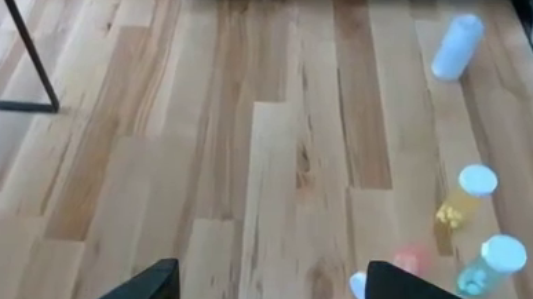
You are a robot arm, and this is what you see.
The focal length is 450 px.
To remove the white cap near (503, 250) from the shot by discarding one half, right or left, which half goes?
right
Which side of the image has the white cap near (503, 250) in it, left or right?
right
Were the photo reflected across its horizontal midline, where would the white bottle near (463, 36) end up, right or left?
right
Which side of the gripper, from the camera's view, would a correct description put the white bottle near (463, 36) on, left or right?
right
